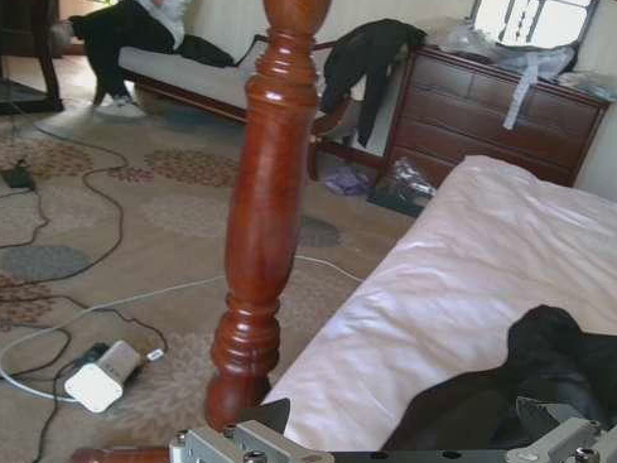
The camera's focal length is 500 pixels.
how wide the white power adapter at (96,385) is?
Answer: 3.5 in
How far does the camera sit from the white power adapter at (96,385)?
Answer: 43.9 in
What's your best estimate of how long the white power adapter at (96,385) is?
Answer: 6.7 in
